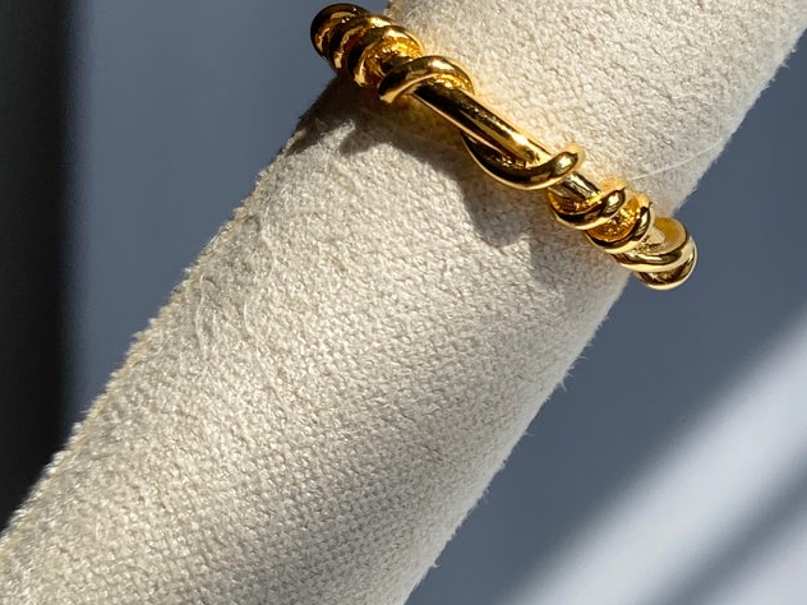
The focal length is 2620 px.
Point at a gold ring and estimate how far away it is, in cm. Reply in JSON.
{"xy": [506, 147], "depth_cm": 12.1}
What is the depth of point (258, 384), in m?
0.123
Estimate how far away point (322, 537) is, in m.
0.125
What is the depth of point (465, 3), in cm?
12.4
